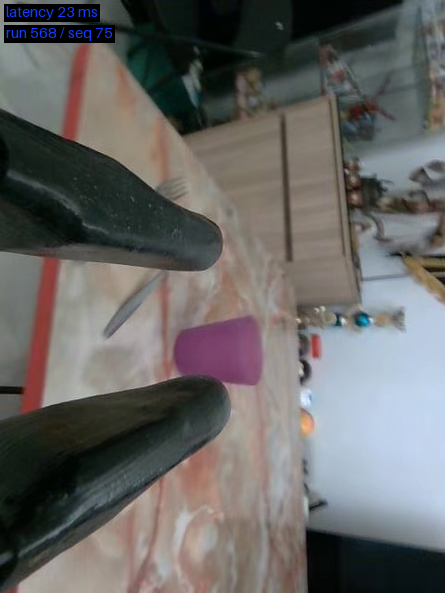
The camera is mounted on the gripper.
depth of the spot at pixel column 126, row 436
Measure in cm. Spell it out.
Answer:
Seven centimetres
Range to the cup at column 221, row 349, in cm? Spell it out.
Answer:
Thirty-seven centimetres
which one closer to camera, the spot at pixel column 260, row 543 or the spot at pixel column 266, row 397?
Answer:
The spot at pixel column 260, row 543
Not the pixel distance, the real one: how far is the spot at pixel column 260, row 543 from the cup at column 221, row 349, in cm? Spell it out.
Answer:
Forty-two centimetres
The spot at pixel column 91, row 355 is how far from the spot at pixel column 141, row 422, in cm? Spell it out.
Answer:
Twenty-three centimetres
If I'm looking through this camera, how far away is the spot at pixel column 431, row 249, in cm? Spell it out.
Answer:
One hundred thirty-three centimetres
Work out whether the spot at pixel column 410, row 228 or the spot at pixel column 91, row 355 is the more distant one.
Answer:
The spot at pixel column 410, row 228
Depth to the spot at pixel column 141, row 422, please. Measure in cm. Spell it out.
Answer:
Seven centimetres
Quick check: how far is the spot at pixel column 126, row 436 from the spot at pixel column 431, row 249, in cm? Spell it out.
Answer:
One hundred forty-nine centimetres
